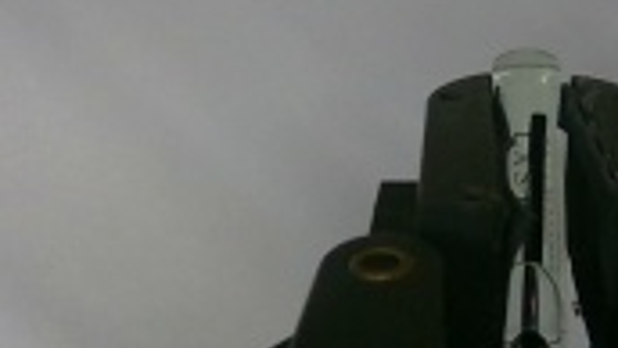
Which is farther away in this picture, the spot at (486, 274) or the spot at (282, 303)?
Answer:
spot at (282, 303)
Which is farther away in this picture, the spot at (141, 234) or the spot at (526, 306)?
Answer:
spot at (141, 234)
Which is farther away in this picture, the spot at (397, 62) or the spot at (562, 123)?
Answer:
spot at (397, 62)
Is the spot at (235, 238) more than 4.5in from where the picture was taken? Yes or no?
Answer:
yes
